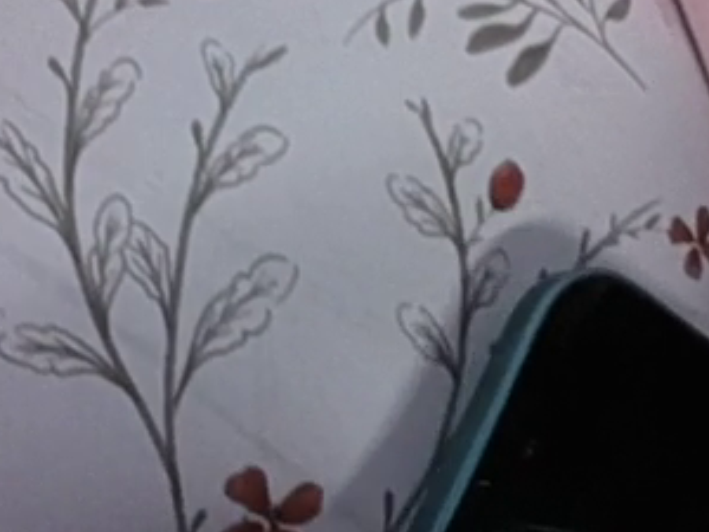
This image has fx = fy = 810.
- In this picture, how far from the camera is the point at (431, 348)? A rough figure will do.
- 0.11 m.
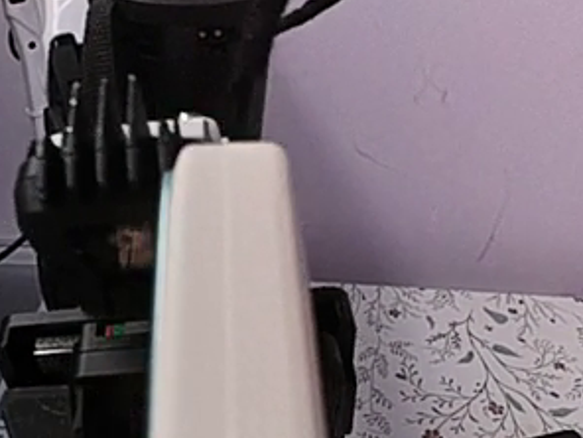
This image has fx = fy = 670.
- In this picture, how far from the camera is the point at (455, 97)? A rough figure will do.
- 0.72 m.
